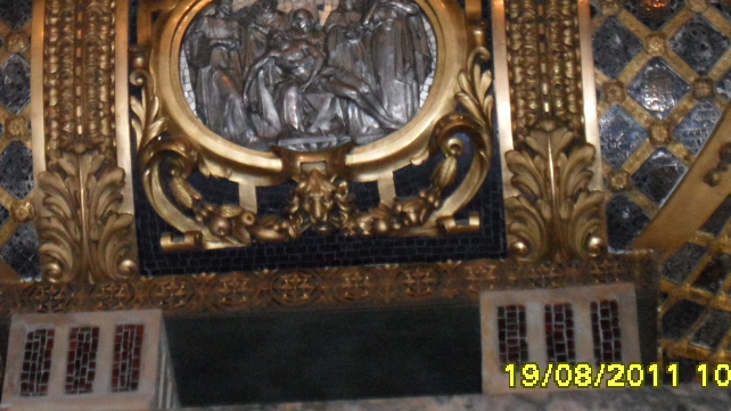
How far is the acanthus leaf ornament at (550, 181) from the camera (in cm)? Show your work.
Edges: (550, 118), (550, 260)
True size: about 27.3 cm
Size in pixels = 260 - 118 = 142 px
Focal length: about 2700 px
Depth = focal length * true size / size in pixels = 2700 * 27.3 / 142 = 519.1 cm
